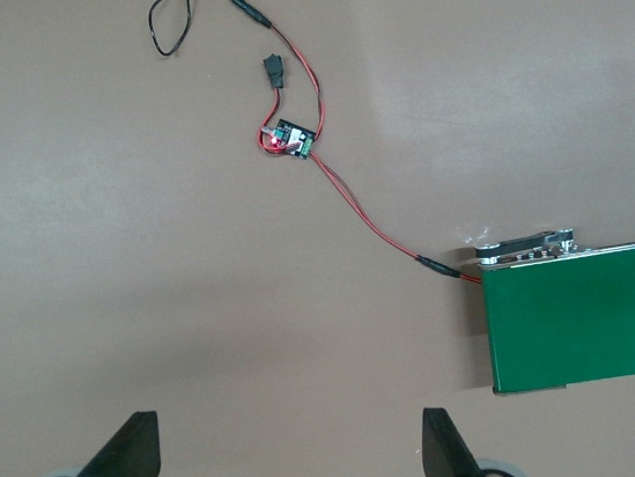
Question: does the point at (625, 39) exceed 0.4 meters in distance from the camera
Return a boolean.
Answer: True

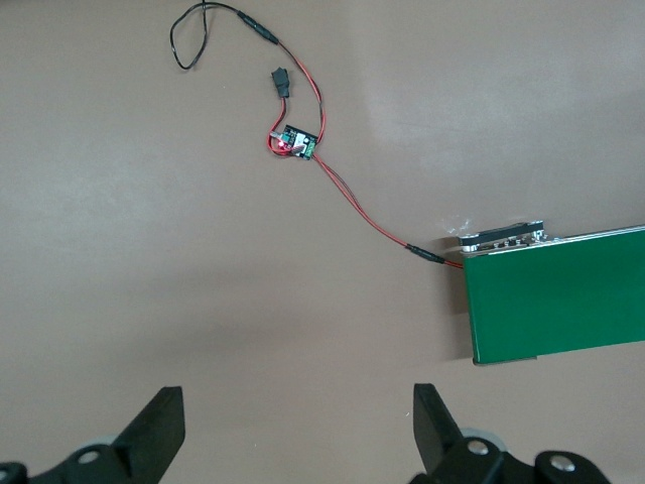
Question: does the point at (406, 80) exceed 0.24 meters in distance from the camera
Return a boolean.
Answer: True

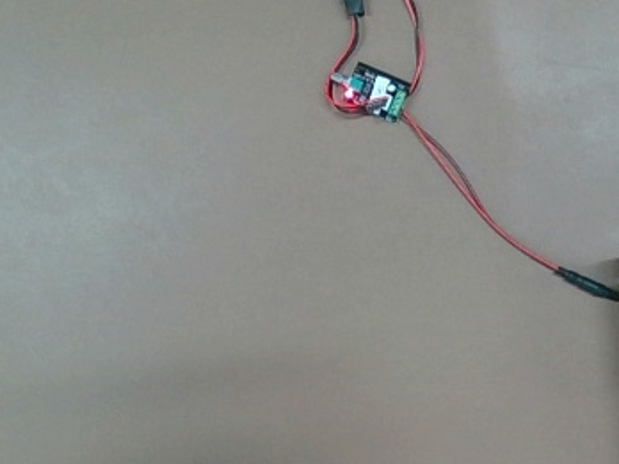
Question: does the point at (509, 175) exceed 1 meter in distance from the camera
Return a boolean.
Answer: False

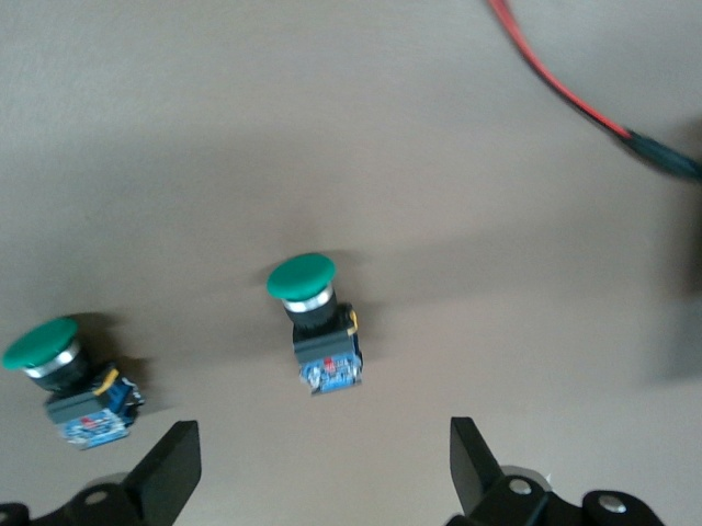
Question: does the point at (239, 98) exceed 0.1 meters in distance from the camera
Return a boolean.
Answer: True

